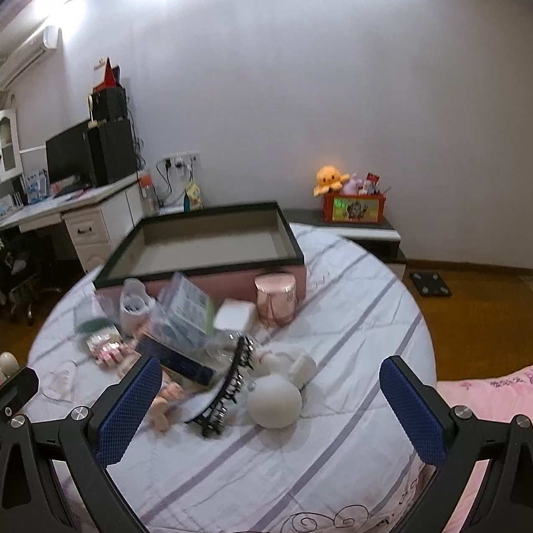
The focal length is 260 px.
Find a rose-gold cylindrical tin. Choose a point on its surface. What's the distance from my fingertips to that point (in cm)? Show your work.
Where the fingertips would meet: pixel (271, 356), depth ~ 12.9 cm
Rose-gold cylindrical tin: pixel (275, 300), depth ~ 28.0 cm
Ahead = object depth - fingertip depth = 28.0 - 12.9 = 15.1 cm
Right of the fingertips ~ 0.6 cm
Down from the fingertips ~ -2.0 cm
Total distance = sqrt(ahead**2 + right**2 + down**2) = sqrt(15.1**2 + 0.6**2 + (-2.0)**2) = 15.2 cm
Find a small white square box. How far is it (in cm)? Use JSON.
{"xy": [235, 318], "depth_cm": 28.4}
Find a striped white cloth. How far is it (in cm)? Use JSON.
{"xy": [317, 480], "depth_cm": 15.0}
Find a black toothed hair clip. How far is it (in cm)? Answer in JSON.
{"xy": [224, 392], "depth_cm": 20.0}
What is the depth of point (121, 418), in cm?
6.8
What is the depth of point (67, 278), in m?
1.757
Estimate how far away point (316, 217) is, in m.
1.400
